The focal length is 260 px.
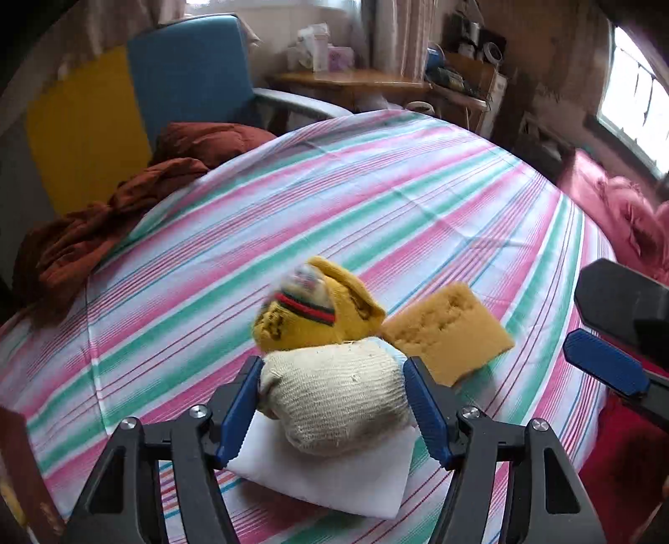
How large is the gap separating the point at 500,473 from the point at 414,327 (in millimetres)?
124

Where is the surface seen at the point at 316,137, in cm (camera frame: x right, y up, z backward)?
(-2.5, 24.0, -34.3)

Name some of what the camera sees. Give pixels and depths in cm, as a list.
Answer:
- yellow sponge (448, 335): 14.2 cm
- striped bedsheet (376, 201): 26.2 cm
- white folded cloth (335, 481): 9.9 cm

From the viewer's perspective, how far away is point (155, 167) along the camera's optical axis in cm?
24.4

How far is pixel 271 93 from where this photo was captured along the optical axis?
611 mm

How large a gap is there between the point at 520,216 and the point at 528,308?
16.3 centimetres

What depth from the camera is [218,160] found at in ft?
1.28

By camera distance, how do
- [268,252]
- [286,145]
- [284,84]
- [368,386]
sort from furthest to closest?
[284,84]
[286,145]
[268,252]
[368,386]

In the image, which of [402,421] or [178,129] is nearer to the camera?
[402,421]

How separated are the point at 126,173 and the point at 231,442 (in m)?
0.83

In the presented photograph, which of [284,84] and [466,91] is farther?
[466,91]

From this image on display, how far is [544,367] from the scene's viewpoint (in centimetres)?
15.4

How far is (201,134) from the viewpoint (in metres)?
0.40

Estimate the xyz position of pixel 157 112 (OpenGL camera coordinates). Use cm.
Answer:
(-50.9, 52.2, -47.1)

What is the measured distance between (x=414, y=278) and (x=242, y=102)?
818 mm

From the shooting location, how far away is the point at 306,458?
0.344ft

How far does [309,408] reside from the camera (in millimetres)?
90

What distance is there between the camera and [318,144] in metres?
0.34
